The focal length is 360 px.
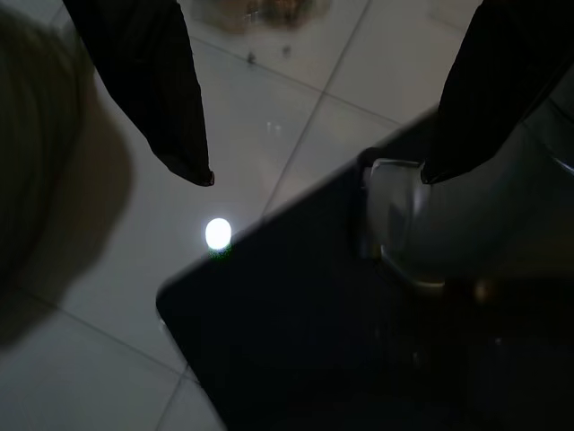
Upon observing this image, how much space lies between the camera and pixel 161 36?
70 millimetres

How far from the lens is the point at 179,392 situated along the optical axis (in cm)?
60.8

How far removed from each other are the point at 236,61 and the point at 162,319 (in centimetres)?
51.9

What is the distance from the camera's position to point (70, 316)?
0.673m

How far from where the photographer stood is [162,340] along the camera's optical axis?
622 millimetres

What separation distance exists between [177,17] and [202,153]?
0.123 ft

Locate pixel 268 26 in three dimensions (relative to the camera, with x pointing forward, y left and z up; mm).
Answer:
(713, 38, 394)

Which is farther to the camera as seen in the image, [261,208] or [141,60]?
[261,208]

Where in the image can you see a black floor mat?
(296,351)

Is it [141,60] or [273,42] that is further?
[273,42]

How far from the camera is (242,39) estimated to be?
2.333 feet

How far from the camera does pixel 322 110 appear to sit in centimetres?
69.1

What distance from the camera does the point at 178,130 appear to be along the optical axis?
85 mm

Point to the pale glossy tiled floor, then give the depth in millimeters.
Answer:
[296,118], 692 millimeters

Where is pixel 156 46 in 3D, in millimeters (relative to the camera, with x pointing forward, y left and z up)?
(69, 25, 34)

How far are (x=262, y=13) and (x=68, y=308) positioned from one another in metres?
0.696

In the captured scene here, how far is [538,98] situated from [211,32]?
761 millimetres

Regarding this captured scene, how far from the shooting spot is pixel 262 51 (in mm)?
708
